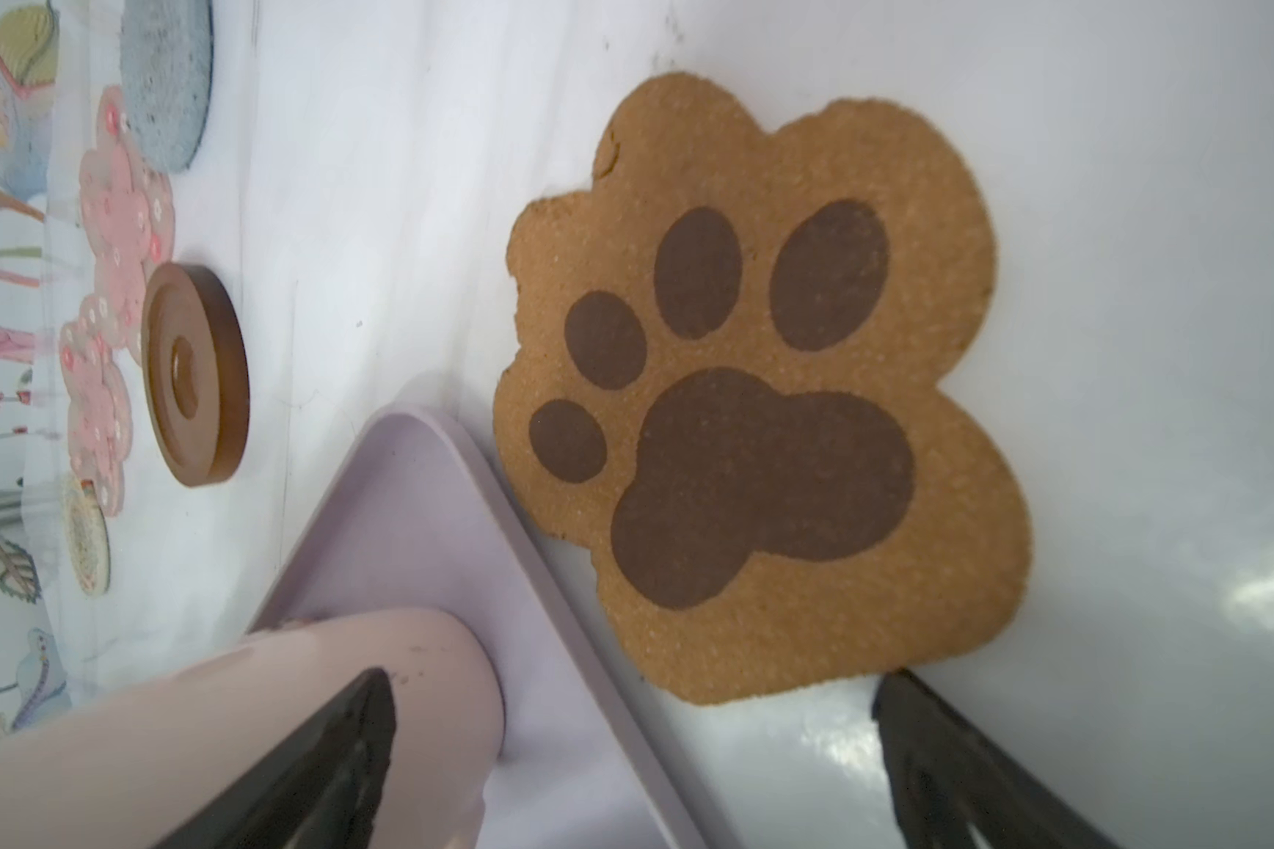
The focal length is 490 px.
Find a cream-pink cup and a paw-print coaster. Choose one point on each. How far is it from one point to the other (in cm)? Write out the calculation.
Cream-pink cup: pixel (249, 725), depth ≈ 10.3 cm
Paw-print coaster: pixel (752, 397), depth ≈ 10.5 cm
Gap in the image plane ≈ 12.4 cm
Depth gap = 10.5 - 10.3 = 0.2 cm
Total distance = √(gap in the image plane² + depth gap²) = √(12.4² + 0.2²) = 12.4 cm
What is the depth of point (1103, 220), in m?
0.07
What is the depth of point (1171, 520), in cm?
7.2
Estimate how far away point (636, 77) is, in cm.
11.2
